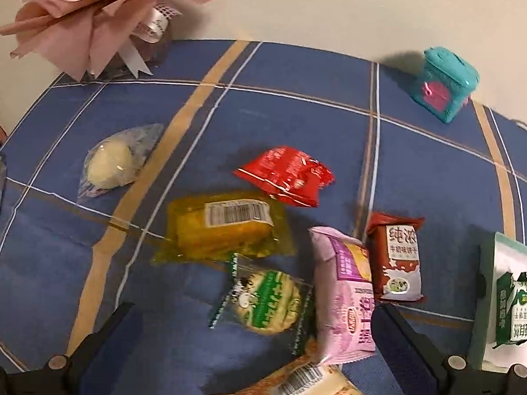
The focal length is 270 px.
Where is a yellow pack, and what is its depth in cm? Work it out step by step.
Pixel: (222, 228)
Edge pixels: (165, 233), (287, 220)
Size in the image = sqrt((287 - 165)**2 + (233 - 220)**2) = 123 px
Real size ~ 9.6 cm
Distance from the camera = focal length * real size / size in the image = 270 * 9.6 / 123 = 21.1 cm
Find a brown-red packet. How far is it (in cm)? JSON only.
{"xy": [395, 261], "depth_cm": 19.6}
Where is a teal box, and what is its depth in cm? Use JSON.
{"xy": [444, 83], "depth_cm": 24.9}
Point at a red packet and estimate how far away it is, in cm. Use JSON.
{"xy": [284, 175], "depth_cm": 20.9}
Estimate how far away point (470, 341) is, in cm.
17.7
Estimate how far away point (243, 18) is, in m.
0.354
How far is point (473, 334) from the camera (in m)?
0.176
